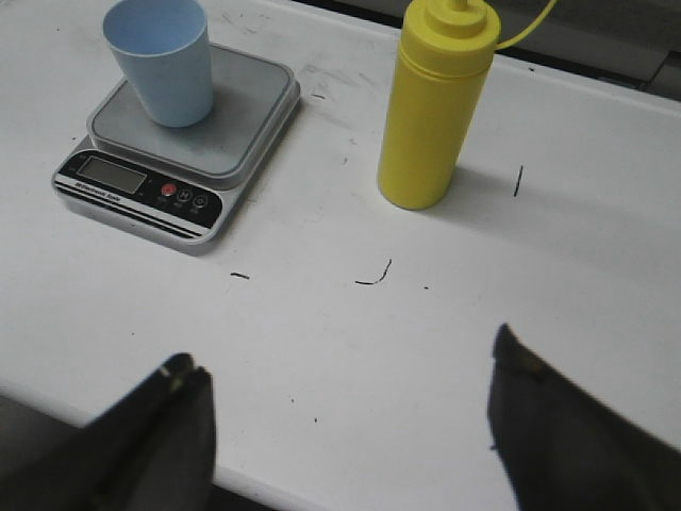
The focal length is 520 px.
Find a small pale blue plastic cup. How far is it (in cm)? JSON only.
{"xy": [156, 37], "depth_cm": 41.6}
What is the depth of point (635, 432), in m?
0.077
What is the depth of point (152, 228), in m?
0.411
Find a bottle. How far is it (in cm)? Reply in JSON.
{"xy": [450, 36], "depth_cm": 31.8}
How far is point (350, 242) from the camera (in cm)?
43.4
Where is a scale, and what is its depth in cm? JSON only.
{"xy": [168, 185], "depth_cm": 43.0}
